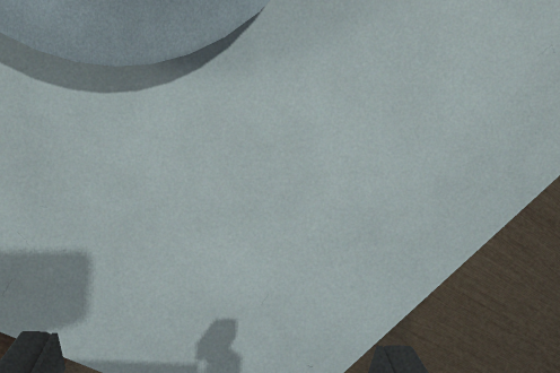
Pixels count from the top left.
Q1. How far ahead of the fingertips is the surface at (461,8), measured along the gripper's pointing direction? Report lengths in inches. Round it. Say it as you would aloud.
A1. four inches

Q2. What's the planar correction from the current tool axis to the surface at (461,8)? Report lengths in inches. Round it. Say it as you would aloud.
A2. right by four inches, up by three inches

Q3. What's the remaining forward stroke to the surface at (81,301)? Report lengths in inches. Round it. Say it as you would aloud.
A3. four inches

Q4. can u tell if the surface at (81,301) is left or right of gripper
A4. left

